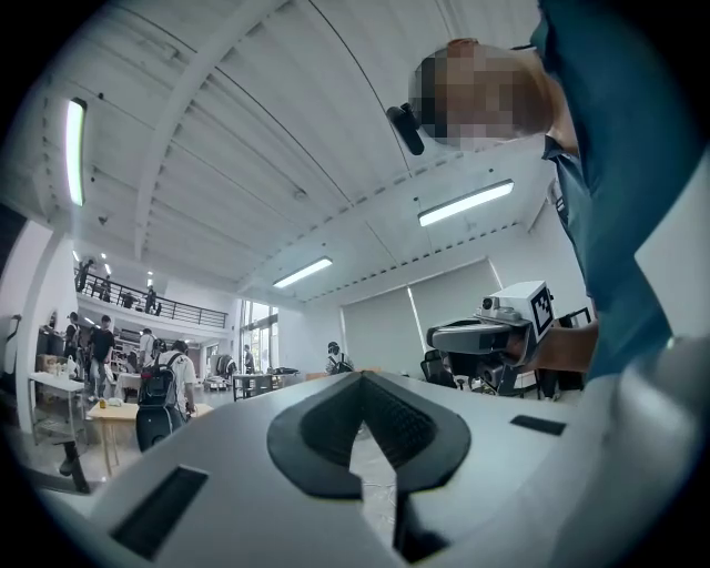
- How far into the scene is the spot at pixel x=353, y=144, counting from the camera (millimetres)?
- Close to 1178 mm.
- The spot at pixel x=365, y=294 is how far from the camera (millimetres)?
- About 3755 mm.
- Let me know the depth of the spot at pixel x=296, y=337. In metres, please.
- Depth: 4.416 m.
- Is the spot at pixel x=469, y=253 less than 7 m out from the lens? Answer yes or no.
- yes
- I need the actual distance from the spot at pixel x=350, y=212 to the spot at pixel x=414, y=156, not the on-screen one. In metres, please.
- Best guess: 0.925 m.
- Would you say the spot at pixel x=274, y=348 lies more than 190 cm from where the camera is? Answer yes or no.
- yes
